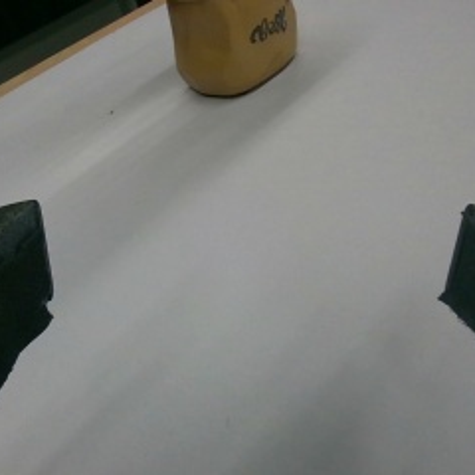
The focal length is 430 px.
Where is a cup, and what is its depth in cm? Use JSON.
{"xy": [234, 46], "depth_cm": 25.3}
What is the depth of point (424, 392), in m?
0.126
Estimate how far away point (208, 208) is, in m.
0.208
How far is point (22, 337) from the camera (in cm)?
8.2
